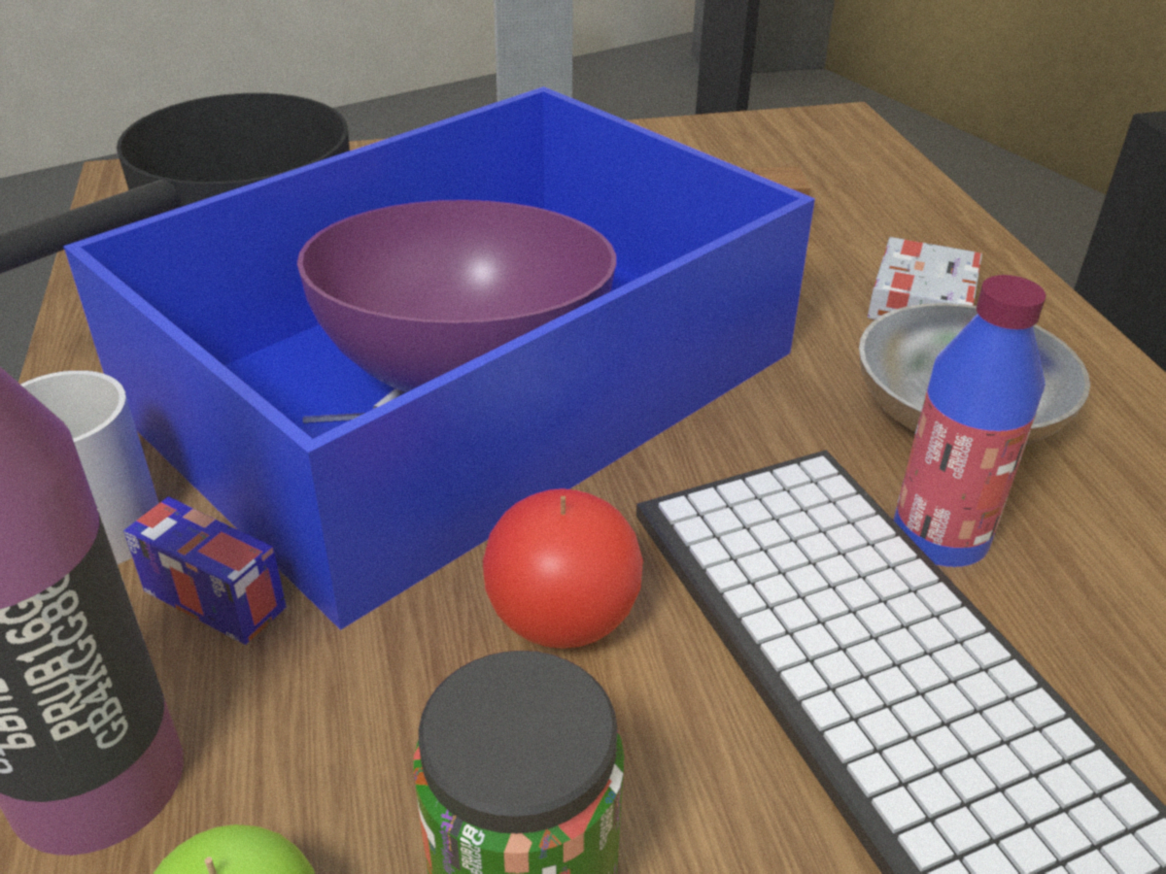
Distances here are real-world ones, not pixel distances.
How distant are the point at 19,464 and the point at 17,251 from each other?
340 mm

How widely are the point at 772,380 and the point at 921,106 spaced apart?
310.7 cm

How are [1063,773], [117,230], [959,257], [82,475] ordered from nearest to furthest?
[82,475], [1063,773], [117,230], [959,257]

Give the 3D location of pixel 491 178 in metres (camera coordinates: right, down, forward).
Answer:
(-0.071, -0.200, 0.846)

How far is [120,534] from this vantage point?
59.8cm

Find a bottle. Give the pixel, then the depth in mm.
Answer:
[975, 425], 554 mm

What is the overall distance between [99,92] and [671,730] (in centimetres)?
312.5

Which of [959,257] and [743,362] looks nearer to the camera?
[743,362]

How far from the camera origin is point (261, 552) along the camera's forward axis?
55.0 cm

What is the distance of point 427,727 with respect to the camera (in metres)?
0.402

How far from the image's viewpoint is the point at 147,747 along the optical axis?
0.465 m

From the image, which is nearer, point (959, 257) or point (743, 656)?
point (743, 656)

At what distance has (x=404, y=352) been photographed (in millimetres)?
625

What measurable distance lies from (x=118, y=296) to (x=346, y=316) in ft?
0.407

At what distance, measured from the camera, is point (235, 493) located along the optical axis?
603mm

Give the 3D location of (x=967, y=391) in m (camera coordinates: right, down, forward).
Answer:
(0.192, -0.023, 0.548)

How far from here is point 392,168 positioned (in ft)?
2.542

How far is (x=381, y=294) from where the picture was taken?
759 millimetres

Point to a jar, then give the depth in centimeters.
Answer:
(519, 769), 38.8 centimeters
